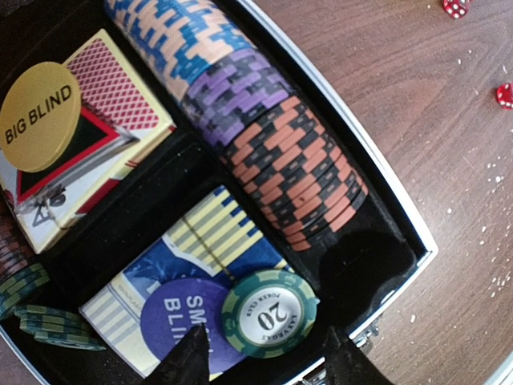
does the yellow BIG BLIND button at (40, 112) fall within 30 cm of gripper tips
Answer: Yes
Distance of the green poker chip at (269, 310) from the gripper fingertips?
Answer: Looks like 1.2 cm.
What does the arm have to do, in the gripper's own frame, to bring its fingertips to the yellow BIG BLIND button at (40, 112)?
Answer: Go 9.2 cm left, 8.6 cm up and 2.3 cm forward.
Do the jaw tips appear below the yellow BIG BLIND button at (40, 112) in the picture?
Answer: Yes.
